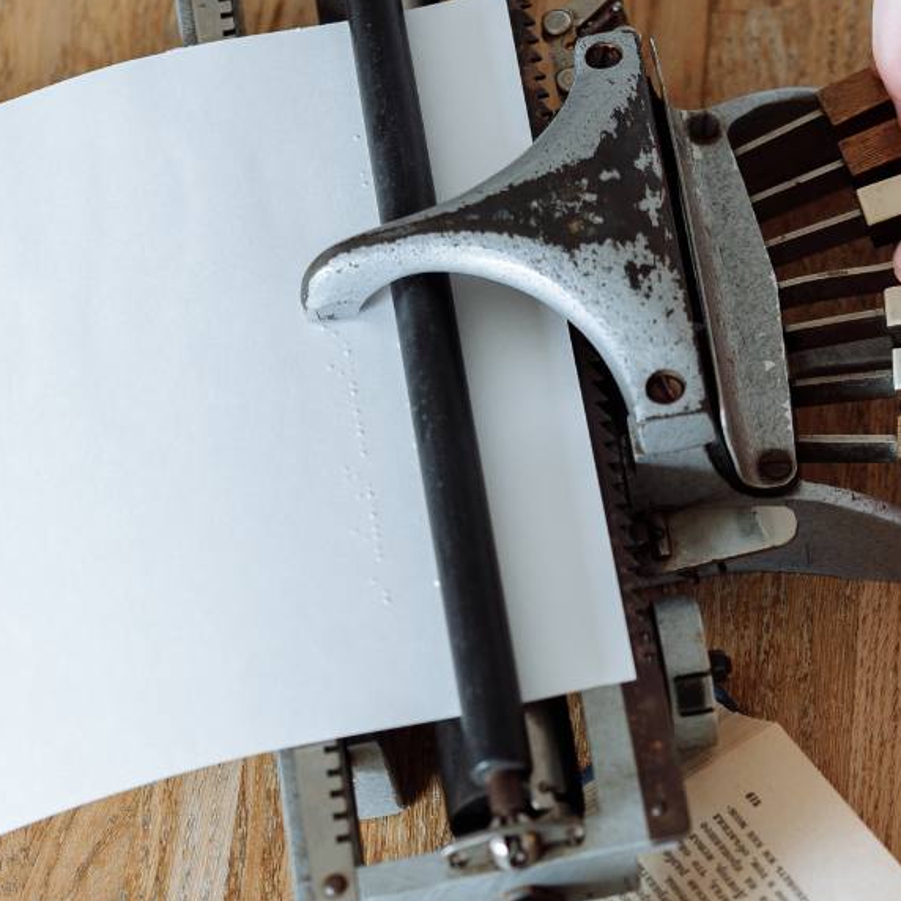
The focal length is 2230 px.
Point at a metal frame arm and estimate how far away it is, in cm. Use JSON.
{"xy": [566, 244], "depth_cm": 61.0}
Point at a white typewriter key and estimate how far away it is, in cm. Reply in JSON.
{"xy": [895, 197], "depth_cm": 69.6}
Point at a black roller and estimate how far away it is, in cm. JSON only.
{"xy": [435, 355], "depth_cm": 60.7}
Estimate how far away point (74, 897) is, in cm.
67.6
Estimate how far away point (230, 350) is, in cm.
63.4
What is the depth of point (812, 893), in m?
0.65
